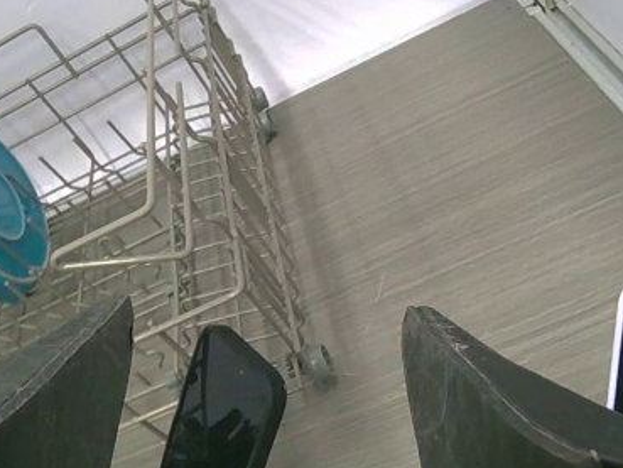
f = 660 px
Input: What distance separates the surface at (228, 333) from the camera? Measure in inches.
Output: About 14.4 in
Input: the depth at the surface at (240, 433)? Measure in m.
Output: About 0.347 m
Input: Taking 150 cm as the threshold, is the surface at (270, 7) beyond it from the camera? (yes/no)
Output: No
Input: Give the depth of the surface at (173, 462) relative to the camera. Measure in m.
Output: About 0.388 m
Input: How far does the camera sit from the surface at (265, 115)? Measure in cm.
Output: About 73.7 cm
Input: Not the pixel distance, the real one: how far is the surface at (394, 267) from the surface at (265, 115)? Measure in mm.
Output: About 269 mm
